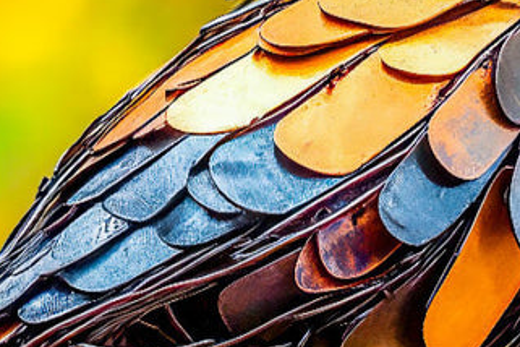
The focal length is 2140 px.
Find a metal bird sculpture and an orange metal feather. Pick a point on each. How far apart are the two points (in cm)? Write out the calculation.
Metal bird sculpture: at (316, 175), depth: about 38.5 cm
Orange metal feather: at (251, 89), depth: about 39.6 cm
Difference across the image: about 2.0 cm
Depth difference = 39.6 - 38.5 = 1.1 cm
Total distance = sqrt(difference across the image^2 + depth difference^2) = sqrt(2.0^2 + 1.1^2) = 2.3 cm
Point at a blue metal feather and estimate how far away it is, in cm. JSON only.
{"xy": [263, 175], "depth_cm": 38.6}
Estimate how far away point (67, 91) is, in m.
0.516
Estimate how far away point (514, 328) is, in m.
0.402
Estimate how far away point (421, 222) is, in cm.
38.4
